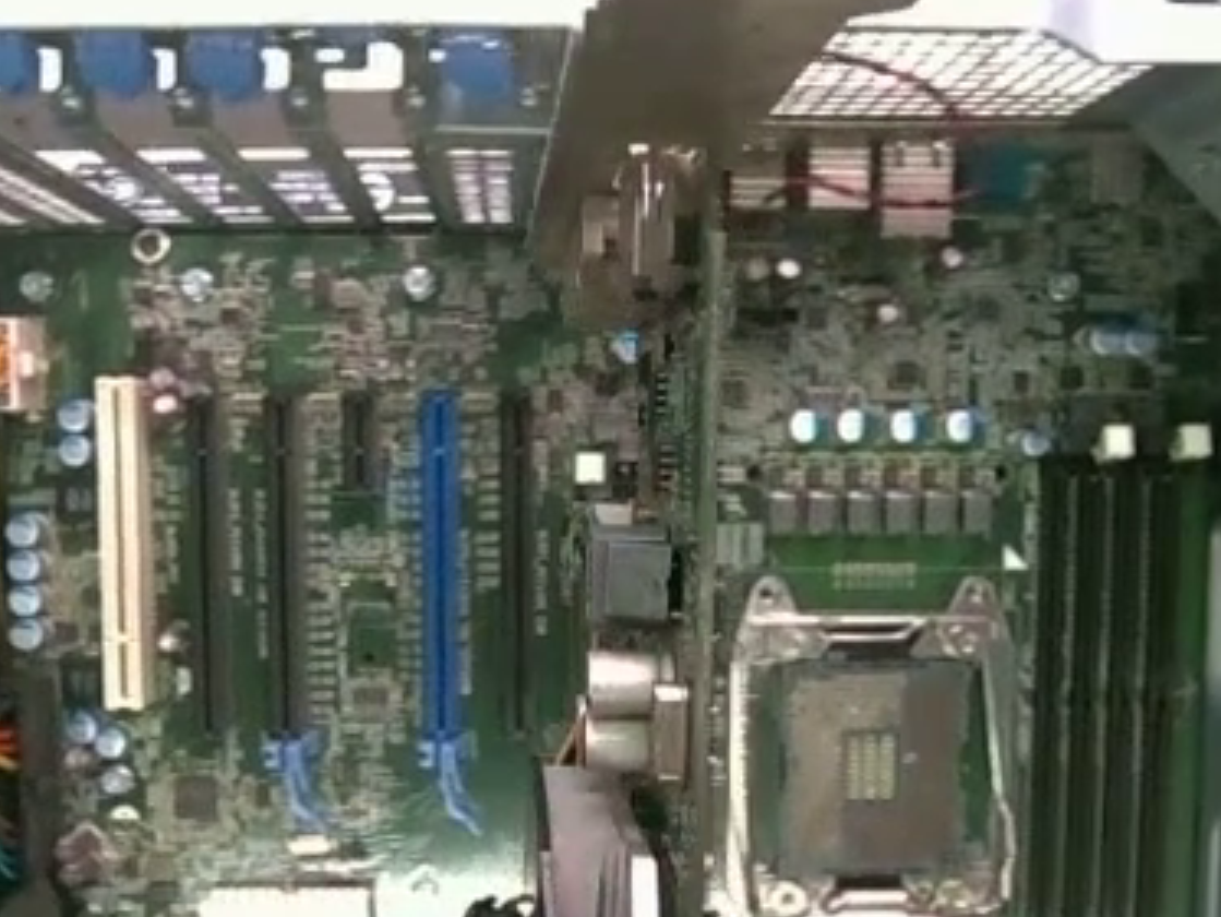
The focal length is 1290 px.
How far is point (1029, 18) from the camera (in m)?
0.188
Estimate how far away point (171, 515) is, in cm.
34.2
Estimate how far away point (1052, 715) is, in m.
0.347
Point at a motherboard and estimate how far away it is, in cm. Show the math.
Location: (348, 505)
Opposite edges: (12, 608), (1200, 619)
Size in the image = sqrt((1200 - 12)**2 + (619 - 608)**2) = 1188 px
Actual size ~ 31.7 cm
Depth = focal length * actual size / size in the image = 1290 * 31.7 / 1188 = 34.4 cm
